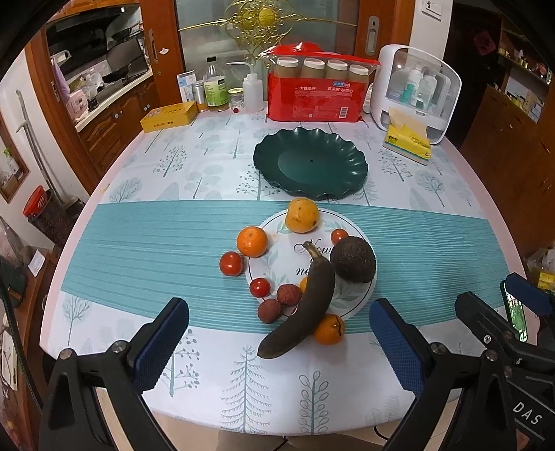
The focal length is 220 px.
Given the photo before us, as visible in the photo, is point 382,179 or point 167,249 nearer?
point 167,249

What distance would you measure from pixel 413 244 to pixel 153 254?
0.456m

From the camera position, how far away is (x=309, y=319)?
0.234 meters

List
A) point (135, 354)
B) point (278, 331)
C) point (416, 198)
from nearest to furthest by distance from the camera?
point (135, 354), point (278, 331), point (416, 198)

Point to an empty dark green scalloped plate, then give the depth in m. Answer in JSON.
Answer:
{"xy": [310, 165], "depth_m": 0.455}

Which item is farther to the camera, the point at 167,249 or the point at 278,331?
the point at 167,249

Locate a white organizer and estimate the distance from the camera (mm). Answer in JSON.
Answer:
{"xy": [415, 88], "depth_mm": 503}

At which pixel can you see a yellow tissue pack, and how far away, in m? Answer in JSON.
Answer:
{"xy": [407, 140], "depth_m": 0.479}

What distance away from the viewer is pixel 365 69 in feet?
1.549

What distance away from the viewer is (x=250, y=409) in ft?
0.652

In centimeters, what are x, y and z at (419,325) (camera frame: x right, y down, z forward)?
(21.4, 14.7, 25.6)

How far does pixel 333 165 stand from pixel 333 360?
1.241 feet

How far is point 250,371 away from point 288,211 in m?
0.234

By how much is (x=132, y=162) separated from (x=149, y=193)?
0.185 metres

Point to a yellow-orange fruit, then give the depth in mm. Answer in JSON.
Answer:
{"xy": [302, 219], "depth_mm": 325}

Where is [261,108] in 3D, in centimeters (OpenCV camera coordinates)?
(-5.2, -38.3, 64.9)

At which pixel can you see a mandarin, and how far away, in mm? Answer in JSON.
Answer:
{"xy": [251, 241], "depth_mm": 309}

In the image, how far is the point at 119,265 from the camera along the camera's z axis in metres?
0.315

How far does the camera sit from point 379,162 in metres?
0.486

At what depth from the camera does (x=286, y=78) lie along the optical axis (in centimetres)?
47.2

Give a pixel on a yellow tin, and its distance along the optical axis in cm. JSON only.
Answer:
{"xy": [168, 116], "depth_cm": 58.3}

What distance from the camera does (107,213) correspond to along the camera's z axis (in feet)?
1.282

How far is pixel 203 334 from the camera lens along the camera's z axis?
0.845ft
